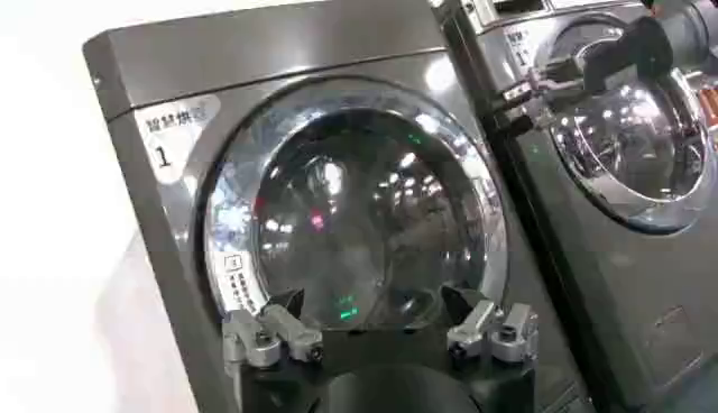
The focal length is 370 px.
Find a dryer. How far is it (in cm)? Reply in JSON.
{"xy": [315, 184], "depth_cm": 70.5}
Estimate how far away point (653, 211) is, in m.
0.89
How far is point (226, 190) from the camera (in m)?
0.58
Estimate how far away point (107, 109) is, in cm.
57.9
